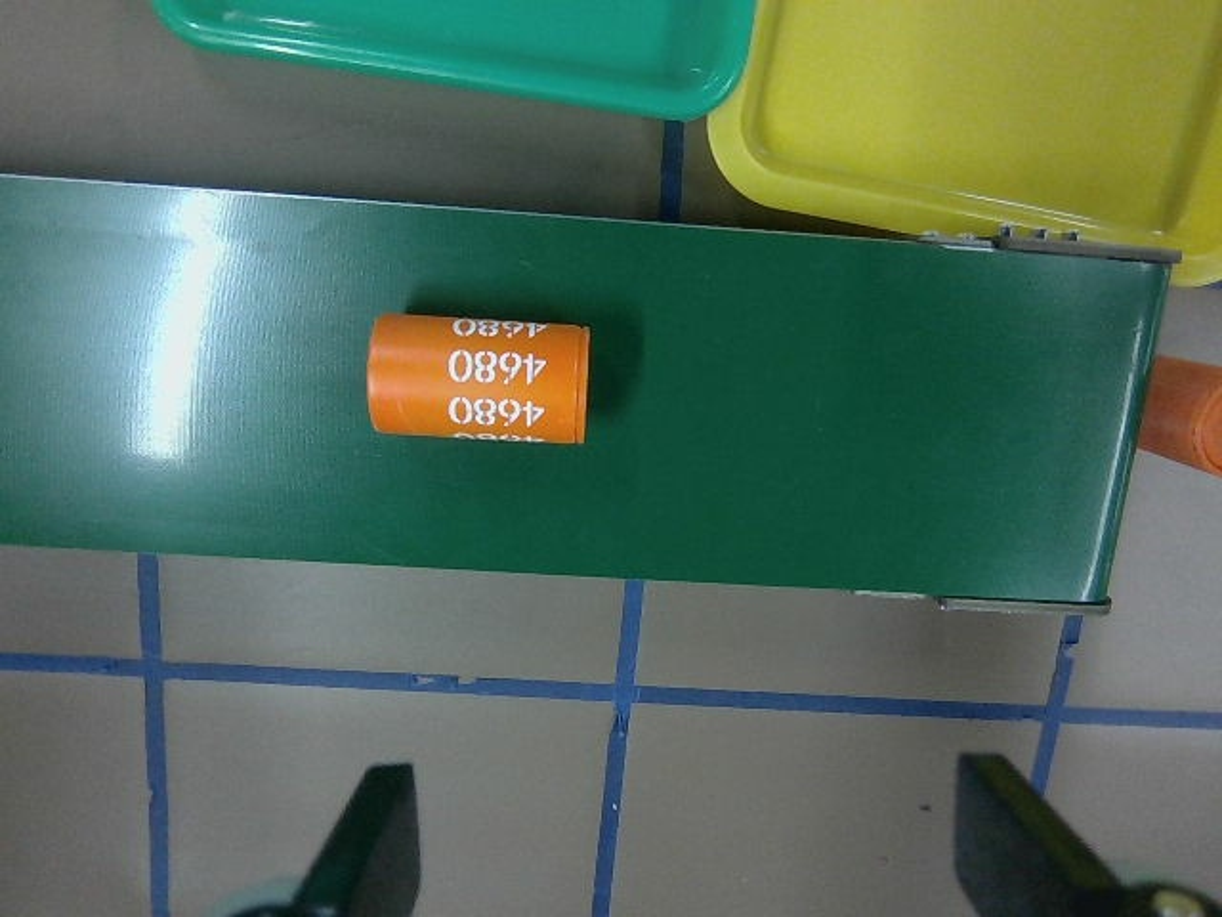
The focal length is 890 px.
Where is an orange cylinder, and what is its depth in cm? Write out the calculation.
Position in the image: (447, 377)
Opposite edges: (367, 373), (586, 384)
Size in pixels = √((586 - 367)² + (384 - 373)²) = 219 px
Real size ≈ 8.0 cm
Depth = focal length × real size / size in pixels = 890 × 8.0 / 219 = 32.5 cm
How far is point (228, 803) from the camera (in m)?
0.48
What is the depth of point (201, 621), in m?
0.45
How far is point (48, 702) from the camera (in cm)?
46.1
